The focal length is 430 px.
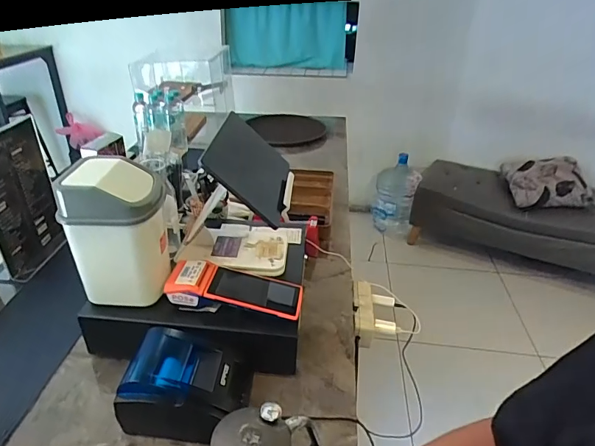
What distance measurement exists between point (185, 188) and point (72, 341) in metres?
0.402

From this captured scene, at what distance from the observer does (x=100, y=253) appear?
60.9 cm

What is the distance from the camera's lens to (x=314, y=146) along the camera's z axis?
1576mm

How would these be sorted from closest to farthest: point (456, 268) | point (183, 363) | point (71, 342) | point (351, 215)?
point (183, 363), point (71, 342), point (456, 268), point (351, 215)

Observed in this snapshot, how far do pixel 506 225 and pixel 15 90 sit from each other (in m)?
2.855

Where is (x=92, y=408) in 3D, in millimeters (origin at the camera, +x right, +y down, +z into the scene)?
(-316, 287, 634)

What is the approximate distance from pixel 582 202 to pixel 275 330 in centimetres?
228.2

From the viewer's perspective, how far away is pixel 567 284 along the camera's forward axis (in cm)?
236.3

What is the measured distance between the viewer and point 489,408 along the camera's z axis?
2.140 meters

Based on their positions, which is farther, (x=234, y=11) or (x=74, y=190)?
(x=234, y=11)

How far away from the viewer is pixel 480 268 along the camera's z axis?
252.8 cm

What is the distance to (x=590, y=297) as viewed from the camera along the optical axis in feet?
7.549

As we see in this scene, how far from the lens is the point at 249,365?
70.1cm

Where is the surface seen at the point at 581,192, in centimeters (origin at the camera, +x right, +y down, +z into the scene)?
(145.2, -15.7, 233.3)

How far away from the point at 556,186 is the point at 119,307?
2.331m

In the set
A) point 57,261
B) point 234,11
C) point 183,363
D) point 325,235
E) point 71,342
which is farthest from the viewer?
point 234,11

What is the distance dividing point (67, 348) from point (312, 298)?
46.1cm

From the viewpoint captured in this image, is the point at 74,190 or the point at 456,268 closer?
the point at 74,190

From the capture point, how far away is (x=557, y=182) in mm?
2343

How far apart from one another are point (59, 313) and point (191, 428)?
37.0 cm

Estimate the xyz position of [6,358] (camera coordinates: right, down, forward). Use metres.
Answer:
(-0.490, 0.228, 0.683)

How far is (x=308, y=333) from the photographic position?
0.801 m

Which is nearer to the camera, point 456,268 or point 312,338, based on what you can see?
point 312,338
